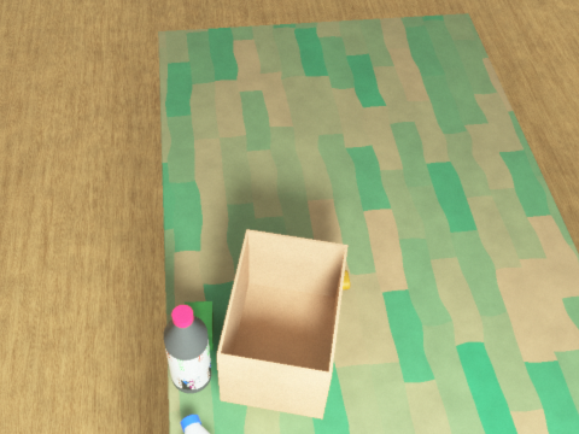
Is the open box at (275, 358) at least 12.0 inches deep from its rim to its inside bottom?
No.
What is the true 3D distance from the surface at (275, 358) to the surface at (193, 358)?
About 7.2 inches.
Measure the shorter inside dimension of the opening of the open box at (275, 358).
About 6.2 inches.
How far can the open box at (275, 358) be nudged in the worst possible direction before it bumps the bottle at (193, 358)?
About 0.9 inches.
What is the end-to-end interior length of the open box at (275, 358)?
About 8.5 inches.
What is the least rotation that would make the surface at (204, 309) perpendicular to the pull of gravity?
About 0 deg.
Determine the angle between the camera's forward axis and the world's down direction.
About 36 deg.
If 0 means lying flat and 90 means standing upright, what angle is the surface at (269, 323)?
About 0 deg.
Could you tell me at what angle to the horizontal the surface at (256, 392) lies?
About 90 deg.
